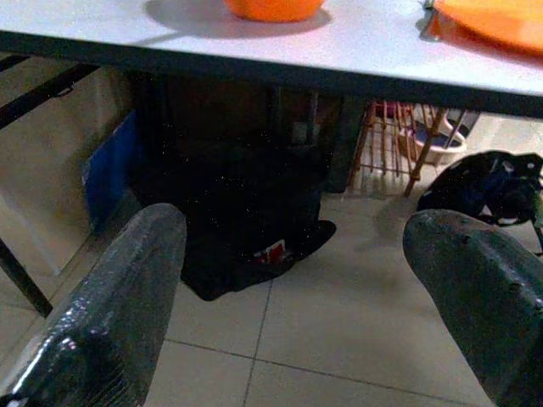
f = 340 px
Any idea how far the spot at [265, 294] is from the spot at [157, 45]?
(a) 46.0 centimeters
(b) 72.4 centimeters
(b)
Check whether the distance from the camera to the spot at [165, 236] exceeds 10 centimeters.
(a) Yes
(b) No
(b)
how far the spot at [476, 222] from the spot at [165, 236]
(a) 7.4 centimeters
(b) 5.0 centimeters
(a)
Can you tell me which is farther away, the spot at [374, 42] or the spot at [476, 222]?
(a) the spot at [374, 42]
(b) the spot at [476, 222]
(a)
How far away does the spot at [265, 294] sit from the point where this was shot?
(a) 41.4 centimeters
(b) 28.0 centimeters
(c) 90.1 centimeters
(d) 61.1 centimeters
(c)
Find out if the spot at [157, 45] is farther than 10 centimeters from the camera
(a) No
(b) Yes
(b)
